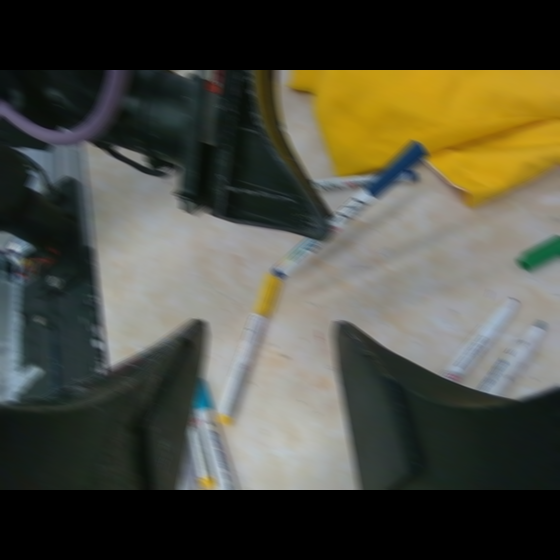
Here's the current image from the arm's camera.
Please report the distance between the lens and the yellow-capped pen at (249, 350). Approx. 31.0 centimetres.
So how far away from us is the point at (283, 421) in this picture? Approx. 28.3 centimetres.
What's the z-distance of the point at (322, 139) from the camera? Approx. 39.3 centimetres.
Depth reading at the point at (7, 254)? Approx. 50.4 centimetres.
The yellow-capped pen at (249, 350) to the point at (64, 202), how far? Approx. 38.8 centimetres.
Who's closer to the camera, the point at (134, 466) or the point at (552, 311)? The point at (134, 466).
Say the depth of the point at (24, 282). Approx. 46.3 centimetres.
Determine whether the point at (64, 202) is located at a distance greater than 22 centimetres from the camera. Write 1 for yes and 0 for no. 1
